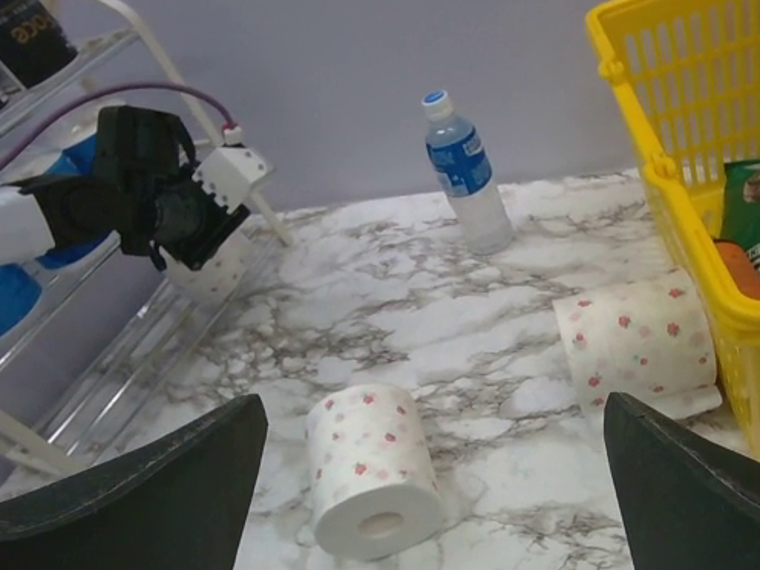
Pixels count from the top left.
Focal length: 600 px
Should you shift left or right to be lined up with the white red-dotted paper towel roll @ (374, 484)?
Going by the photo, left.
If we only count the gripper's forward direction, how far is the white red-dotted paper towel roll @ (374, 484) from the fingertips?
0.131 metres.
